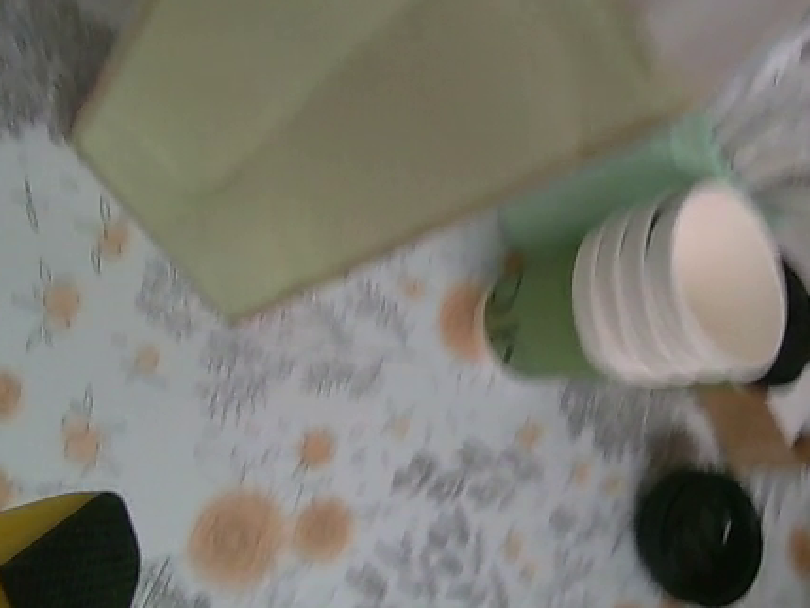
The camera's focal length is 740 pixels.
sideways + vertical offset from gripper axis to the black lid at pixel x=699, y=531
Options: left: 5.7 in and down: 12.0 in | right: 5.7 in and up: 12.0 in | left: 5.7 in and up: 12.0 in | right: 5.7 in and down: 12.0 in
right: 5.7 in and down: 12.0 in
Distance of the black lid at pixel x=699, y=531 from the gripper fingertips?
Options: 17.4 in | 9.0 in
17.4 in
